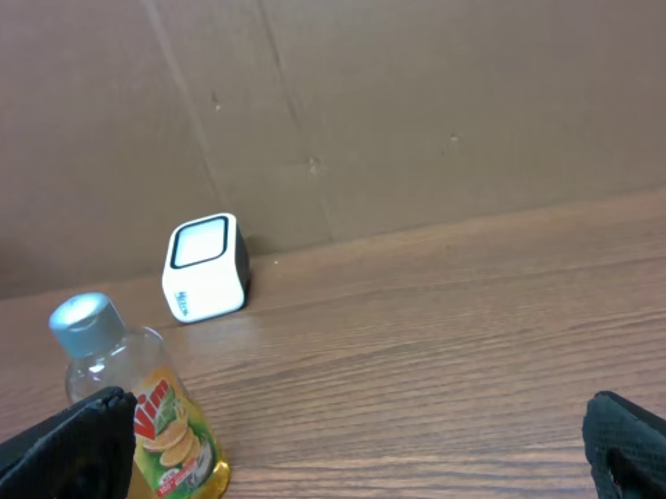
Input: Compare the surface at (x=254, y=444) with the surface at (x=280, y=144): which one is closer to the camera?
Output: surface at (x=254, y=444)
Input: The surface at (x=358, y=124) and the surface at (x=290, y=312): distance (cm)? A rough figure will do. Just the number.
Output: 25
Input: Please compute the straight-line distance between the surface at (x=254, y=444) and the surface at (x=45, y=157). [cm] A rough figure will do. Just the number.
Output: 58
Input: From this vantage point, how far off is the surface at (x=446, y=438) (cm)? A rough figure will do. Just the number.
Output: 30
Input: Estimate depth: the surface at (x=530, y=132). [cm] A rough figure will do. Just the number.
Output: 54
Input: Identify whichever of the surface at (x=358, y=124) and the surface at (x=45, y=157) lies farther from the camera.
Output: surface at (x=45, y=157)
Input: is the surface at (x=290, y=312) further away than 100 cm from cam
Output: No
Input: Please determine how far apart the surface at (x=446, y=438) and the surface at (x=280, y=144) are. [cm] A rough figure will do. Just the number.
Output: 44
